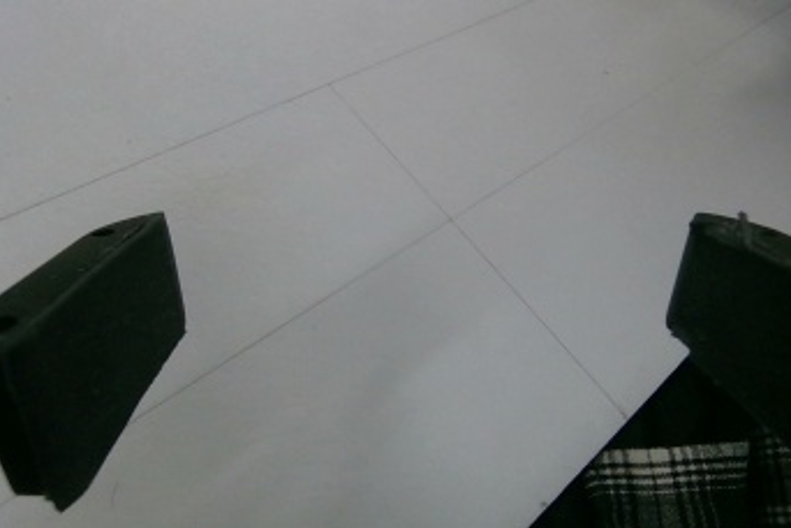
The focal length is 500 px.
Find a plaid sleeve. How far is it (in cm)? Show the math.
Position in the image: (667, 492)
Edges: (590, 497), (745, 497)
Span in pixels = 745 - 590 = 155 px
True span ≈ 6.8 cm
Depth = focal length * true span / span in pixels = 500 * 6.8 / 155 = 21.9 cm
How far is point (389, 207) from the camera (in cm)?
21.6
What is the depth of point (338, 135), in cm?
22.9
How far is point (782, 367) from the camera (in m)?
0.068
